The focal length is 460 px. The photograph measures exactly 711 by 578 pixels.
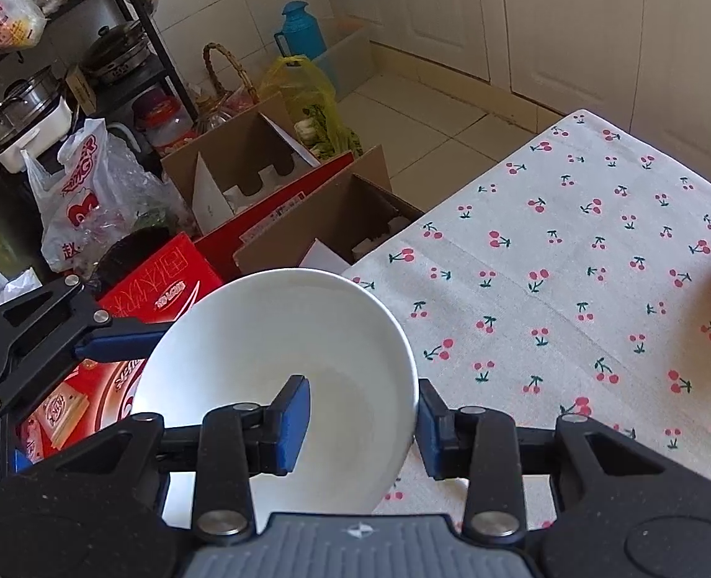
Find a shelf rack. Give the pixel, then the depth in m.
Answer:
(150, 34), 1.003 m

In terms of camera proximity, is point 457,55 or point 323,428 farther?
point 457,55

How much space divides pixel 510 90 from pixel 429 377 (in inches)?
45.28

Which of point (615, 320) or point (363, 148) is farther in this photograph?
point (363, 148)

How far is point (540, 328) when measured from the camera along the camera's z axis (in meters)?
0.26

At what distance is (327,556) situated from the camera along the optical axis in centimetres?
4.9

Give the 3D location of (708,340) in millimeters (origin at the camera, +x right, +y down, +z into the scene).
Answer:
(215, 32, 220)

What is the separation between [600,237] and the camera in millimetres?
281

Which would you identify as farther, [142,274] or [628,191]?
[142,274]

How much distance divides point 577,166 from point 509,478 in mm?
320

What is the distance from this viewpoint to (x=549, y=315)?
26.0 centimetres

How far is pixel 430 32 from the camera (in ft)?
4.13

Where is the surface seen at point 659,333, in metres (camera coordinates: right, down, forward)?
(0.183, 0.027, 0.234)

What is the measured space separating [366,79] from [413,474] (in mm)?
1571

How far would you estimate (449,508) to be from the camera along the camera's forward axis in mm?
212

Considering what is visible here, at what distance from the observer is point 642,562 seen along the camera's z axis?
0.04 m

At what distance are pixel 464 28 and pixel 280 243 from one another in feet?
2.93

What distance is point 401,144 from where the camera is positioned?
4.292 feet
